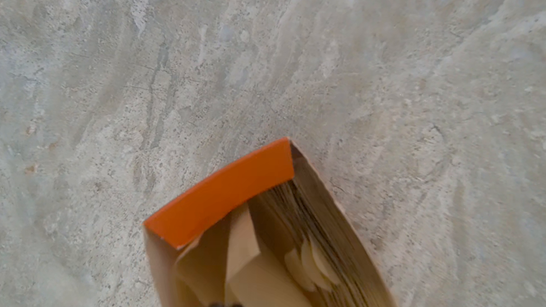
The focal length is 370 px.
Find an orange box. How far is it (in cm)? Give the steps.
Position in the image: (225, 194)
Edge pixels: (157, 235), (292, 151)
Span in the image = √((292 − 157)² + (235 − 151)²) = 159 px
Real span ≈ 4.9 cm
Distance = focal length × real span ÷ span in the image = 370 × 4.9 ÷ 159 = 11.4 cm
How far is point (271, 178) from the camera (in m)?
0.12
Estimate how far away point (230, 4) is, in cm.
24.9
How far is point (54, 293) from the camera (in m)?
0.27
